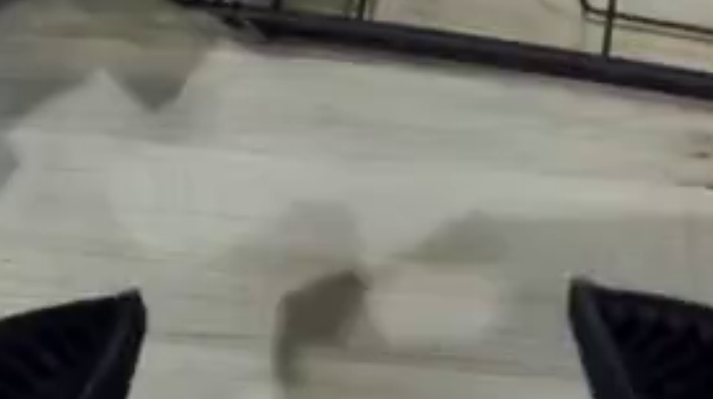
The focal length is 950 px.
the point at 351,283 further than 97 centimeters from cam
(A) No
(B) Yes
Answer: (A) No
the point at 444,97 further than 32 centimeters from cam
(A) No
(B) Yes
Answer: (B) Yes
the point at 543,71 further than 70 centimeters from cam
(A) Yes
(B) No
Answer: (B) No
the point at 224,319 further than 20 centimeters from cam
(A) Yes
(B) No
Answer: (A) Yes
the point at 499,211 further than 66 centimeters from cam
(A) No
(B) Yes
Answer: (A) No
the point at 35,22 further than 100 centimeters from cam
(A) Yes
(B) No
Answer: (B) No
